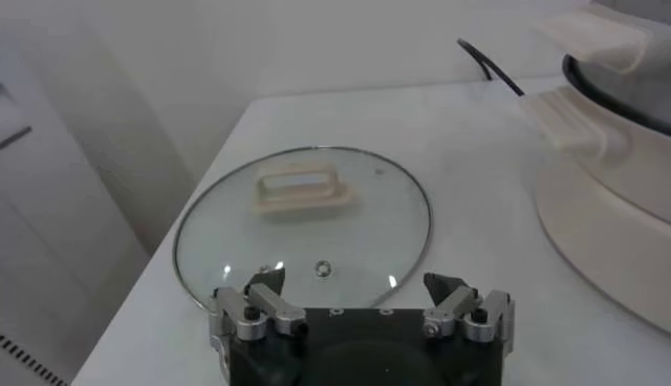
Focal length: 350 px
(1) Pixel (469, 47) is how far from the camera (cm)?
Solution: 58.4 centimetres.
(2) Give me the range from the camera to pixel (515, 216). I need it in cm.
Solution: 36.0 centimetres.
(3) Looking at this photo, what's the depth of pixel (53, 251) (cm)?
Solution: 53.5 centimetres.
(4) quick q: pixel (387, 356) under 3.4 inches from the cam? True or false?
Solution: False.
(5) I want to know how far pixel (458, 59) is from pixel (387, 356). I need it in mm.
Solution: 604 millimetres.
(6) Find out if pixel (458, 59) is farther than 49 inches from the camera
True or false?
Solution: False.
